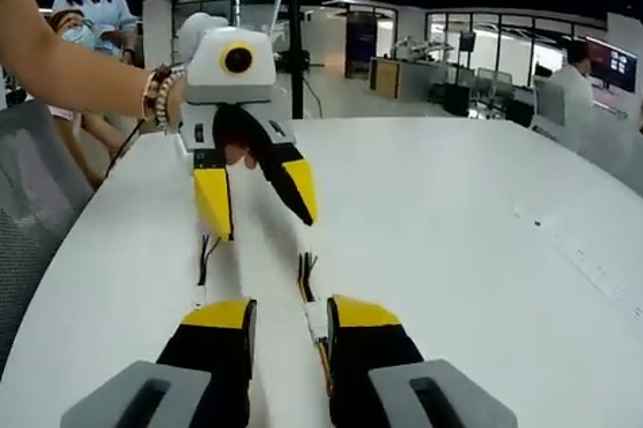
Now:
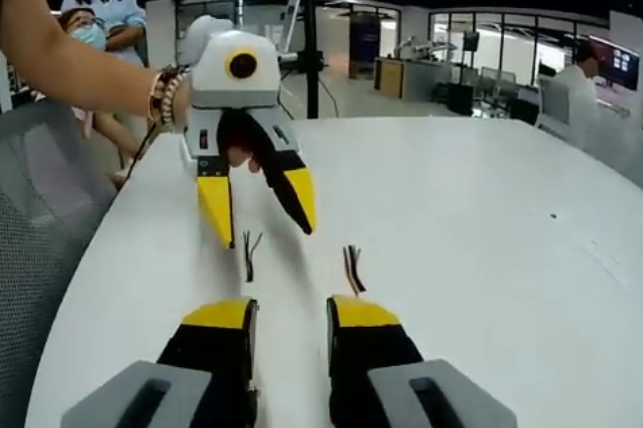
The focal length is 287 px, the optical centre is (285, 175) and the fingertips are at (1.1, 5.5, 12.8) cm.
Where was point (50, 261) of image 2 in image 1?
[32, 257]
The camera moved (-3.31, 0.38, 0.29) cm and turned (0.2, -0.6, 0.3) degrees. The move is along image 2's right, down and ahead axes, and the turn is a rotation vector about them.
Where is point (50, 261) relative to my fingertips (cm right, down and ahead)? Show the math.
In image 1: (32, 257)
Lens distortion: too large to triangulate
Depth ~ 20.8 cm
Right of the camera ~ -23.9 cm
Down from the camera ~ 8.7 cm
Offset = (right, down, depth) - fingertips = (-23.9, 8.7, 20.8) - (1.1, 5.5, 12.8) = (-25.0, 3.2, 8.0) cm
Between the fingers? no
